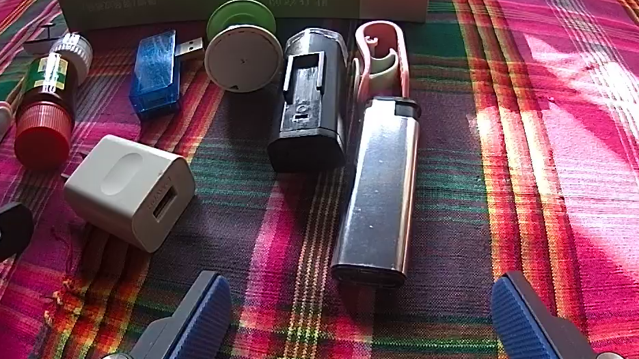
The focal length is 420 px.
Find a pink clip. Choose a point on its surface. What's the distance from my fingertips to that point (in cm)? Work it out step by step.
Where the fingertips would meet: at (361, 285), depth ≈ 12.9 cm
Pink clip: at (381, 67), depth ≈ 18.2 cm
Ahead = object depth - fingertip depth = 18.2 - 12.9 = 5.3 cm
Right of the fingertips ≈ 0.9 cm
Down from the fingertips ≈ -8.2 cm
Distance = √(ahead² + right² + down²) = √(5.3² + 0.9² + (-8.2)²) = 9.8 cm
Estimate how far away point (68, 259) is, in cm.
12.6
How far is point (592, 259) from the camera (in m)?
0.126
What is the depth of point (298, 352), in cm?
11.0
